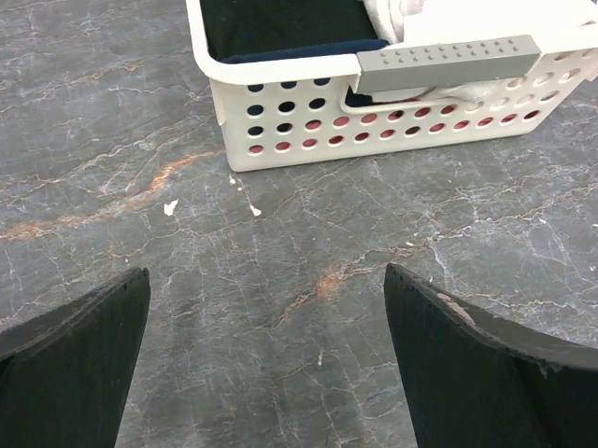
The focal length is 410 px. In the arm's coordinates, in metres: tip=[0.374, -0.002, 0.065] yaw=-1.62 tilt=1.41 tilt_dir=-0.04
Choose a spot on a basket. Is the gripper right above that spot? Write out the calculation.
Basket: at (289, 121)
Where the gripper would land: (267, 320)
Offset right in the image ≈ 0.011 m
Offset up in the image ≈ 0.085 m
Image right, in the arm's axes = (cos(yaw), sin(yaw)) = (cos(-1.62), sin(-1.62)) = (-0.049, -0.999)
Image up, in the arm's axes = (-sin(yaw), cos(yaw)) = (0.999, -0.049)
Move = offset right · image right + offset up · image up = 0.011 · (-0.049, -0.999) + 0.085 · (0.999, -0.049) = (0.084, -0.015) m
Goal = tip + move = (0.374, -0.002) + (0.084, -0.015) = (0.458, -0.017) m
Distance to move = √(0.084² + (-0.015)²) = 0.085 m
Lined up (within 0.02 m)? 0.085 ≥ 0.02, so no
